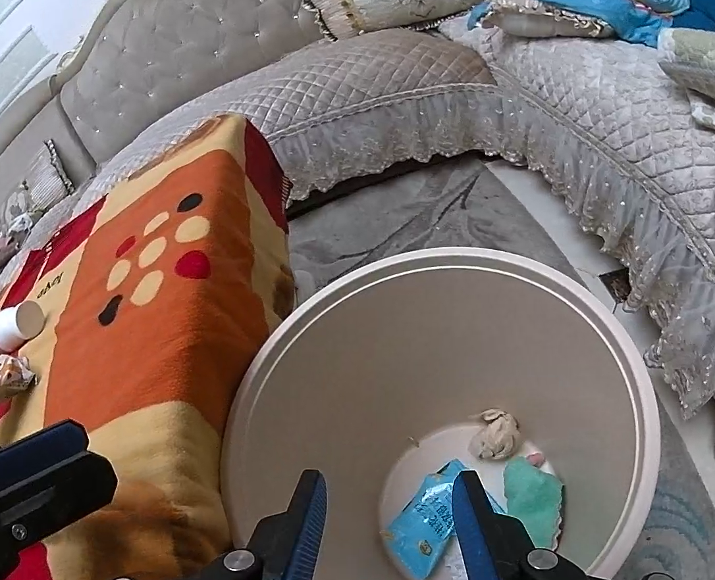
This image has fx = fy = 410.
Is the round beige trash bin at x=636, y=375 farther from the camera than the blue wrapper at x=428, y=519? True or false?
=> False
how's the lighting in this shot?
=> bright and fairly even
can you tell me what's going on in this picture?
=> a gripper is held over a round beige bin with a few bits of trash in it, in a living room with a quilted sofa and something draped in an orange patterned blanket.
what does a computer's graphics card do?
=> it processes and renders the images shown on the screen.
